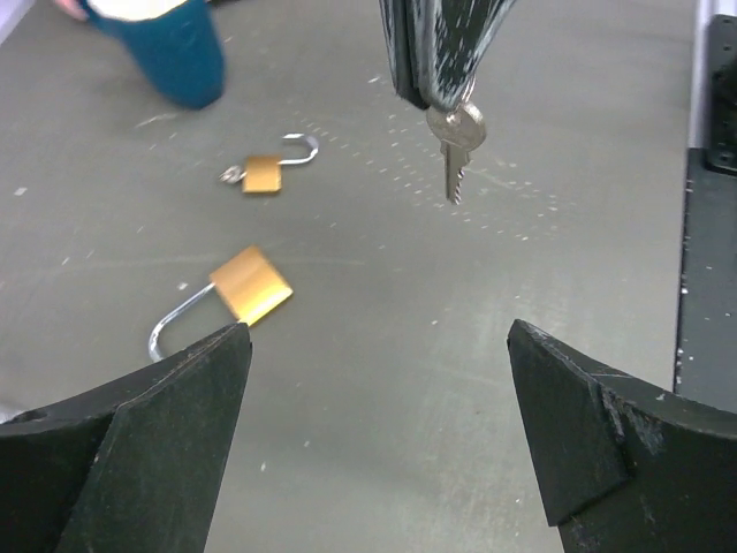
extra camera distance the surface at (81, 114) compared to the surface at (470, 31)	0.329 meters
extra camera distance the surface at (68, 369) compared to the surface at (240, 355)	0.211 meters
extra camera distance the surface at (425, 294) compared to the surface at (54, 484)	0.312 meters
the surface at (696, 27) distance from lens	0.482 meters
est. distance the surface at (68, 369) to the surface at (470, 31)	0.381 meters
